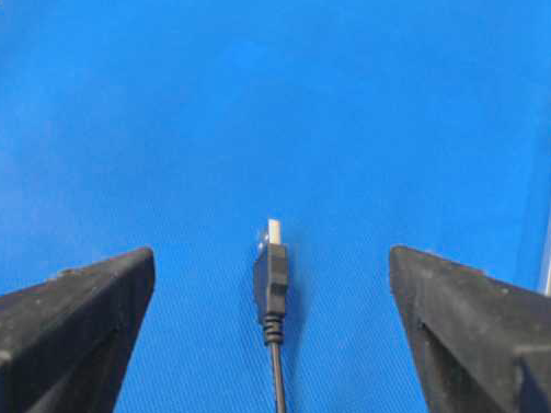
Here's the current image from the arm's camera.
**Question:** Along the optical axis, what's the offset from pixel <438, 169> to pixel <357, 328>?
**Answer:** About -5.1 cm.

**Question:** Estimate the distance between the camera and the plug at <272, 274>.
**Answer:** About 24.3 cm.

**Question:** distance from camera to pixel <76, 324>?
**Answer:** About 11.0 cm.

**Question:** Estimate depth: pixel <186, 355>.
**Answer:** About 24.1 cm.

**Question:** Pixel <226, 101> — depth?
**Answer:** About 31.8 cm.

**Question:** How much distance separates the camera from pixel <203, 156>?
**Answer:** About 29.7 cm.

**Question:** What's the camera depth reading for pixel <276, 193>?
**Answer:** About 28.9 cm.

